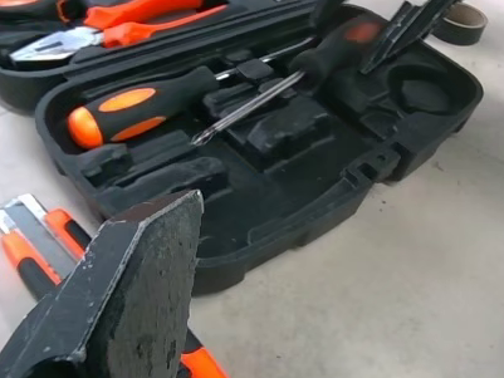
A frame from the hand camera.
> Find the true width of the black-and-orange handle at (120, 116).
0.023 m
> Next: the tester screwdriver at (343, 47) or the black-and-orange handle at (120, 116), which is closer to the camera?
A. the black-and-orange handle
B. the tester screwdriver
A
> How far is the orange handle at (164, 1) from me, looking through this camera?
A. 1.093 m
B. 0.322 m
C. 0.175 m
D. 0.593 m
B
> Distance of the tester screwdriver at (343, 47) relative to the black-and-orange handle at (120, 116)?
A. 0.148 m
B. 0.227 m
A
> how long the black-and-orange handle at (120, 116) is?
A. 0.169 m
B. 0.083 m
B
